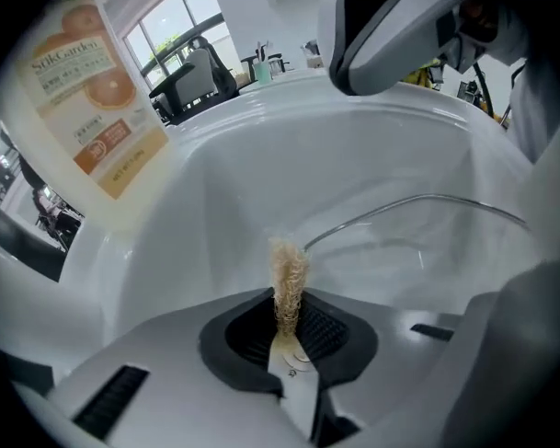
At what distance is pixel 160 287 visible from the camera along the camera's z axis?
7.3 centimetres

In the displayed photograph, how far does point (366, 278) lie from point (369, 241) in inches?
1.89

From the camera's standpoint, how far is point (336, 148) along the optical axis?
0.122 m

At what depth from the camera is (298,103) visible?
0.354 feet

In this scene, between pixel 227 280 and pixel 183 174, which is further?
pixel 227 280

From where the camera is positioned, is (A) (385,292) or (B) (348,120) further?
(A) (385,292)

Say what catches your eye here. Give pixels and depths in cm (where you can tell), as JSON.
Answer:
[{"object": "white sink", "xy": [264, 161], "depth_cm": 13.8}, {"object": "glass pot lid", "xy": [430, 226]}]

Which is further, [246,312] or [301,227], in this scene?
[301,227]

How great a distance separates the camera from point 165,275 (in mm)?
79

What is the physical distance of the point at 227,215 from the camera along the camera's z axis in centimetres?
14.8

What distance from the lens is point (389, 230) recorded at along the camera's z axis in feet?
0.512

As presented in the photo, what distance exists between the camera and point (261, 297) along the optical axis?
0.085 m

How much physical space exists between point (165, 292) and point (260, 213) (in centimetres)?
13.5

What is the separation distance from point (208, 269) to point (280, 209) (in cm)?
10.7

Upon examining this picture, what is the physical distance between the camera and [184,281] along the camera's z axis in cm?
9.2

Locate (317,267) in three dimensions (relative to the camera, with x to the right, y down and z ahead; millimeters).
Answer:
(50, 57, 176)

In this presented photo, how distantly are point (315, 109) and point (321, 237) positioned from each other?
147 mm

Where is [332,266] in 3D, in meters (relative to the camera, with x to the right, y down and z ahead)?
(0.068, 0.056, 0.171)
